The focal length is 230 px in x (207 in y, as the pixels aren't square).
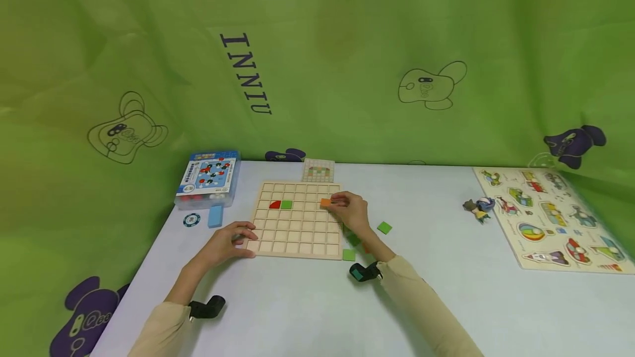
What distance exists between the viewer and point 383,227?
1.759 ft

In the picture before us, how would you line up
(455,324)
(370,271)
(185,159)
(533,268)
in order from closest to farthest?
(455,324), (370,271), (533,268), (185,159)

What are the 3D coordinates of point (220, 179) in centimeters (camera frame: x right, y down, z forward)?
(-25.2, 0.2, 59.9)

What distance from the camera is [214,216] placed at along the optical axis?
564 mm

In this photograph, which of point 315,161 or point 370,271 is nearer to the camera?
point 370,271

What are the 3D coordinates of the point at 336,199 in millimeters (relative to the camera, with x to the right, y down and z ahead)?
(45, 55, 558)

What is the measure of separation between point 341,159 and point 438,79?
32.5cm

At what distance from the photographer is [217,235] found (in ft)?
1.519

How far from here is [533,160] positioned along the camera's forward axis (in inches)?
24.22

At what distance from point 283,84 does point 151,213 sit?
0.429 meters

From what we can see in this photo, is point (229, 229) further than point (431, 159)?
No

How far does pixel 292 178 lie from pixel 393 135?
0.956 ft

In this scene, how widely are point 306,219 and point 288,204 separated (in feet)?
0.214

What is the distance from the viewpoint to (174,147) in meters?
0.601

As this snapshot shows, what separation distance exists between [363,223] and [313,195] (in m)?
0.179

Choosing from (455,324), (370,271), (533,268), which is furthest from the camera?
(533,268)

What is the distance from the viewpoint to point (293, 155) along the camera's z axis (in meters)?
0.680

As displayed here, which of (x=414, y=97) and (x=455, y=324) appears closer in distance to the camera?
(x=455, y=324)

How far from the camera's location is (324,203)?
1.843ft

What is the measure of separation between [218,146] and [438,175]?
63.4 centimetres

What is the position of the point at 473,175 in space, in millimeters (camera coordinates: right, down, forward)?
(415, -10, 621)

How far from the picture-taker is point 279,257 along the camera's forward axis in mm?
497

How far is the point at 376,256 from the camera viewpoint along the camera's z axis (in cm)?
41.7
